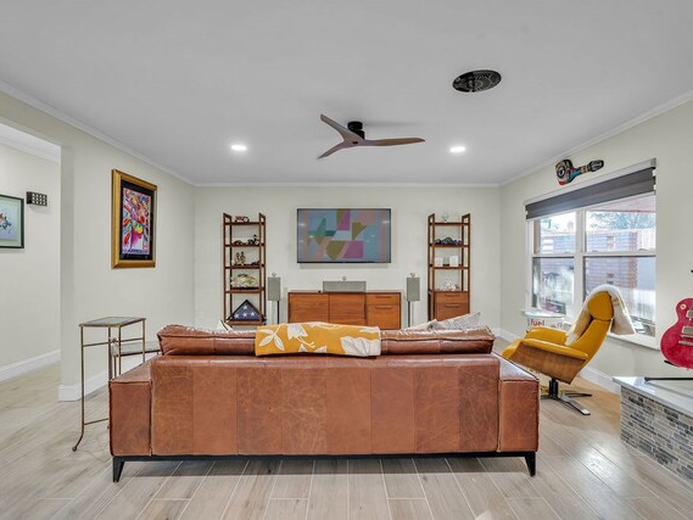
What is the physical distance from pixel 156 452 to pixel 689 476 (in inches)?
112

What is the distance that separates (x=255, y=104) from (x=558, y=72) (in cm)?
206

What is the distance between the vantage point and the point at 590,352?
8.44 ft

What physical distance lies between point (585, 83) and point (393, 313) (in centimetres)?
347

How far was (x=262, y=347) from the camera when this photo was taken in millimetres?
1849

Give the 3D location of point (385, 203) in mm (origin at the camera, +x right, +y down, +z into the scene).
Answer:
(609, -877, 5386)

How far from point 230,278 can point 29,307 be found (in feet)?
7.57

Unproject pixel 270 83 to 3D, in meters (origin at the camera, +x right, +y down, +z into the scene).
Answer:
(-0.51, -1.18, 2.30)

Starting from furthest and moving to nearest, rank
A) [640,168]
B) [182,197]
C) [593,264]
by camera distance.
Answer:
[182,197]
[593,264]
[640,168]

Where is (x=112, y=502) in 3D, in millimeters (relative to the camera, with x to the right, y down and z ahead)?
(-1168, 1211, 1718)

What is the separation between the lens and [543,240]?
4414mm

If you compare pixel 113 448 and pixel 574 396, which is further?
pixel 574 396

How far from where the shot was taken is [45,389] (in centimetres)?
316

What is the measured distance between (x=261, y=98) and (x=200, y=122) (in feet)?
2.58

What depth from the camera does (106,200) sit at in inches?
131

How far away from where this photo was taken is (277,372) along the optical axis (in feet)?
5.92

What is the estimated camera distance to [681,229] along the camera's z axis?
2522 millimetres

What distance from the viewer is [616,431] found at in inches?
94.3

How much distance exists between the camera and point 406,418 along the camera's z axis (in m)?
1.81

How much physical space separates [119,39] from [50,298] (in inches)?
131

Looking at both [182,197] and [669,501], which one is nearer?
[669,501]

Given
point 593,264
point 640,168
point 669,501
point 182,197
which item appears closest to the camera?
point 669,501

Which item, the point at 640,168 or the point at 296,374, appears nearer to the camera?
the point at 296,374
